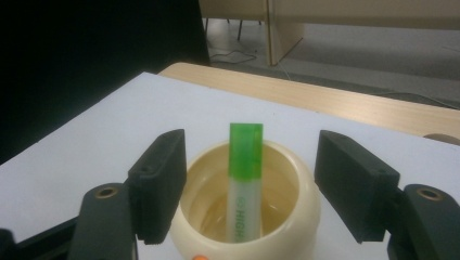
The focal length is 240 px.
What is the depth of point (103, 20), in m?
0.798
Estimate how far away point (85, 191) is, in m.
0.302
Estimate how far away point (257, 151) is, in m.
0.163
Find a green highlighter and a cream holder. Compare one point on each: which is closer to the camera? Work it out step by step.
Green highlighter: at (245, 163), depth ≈ 16.4 cm
Cream holder: at (293, 233), depth ≈ 12.9 cm
Depths: 12.9 < 16.4
Closer: cream holder
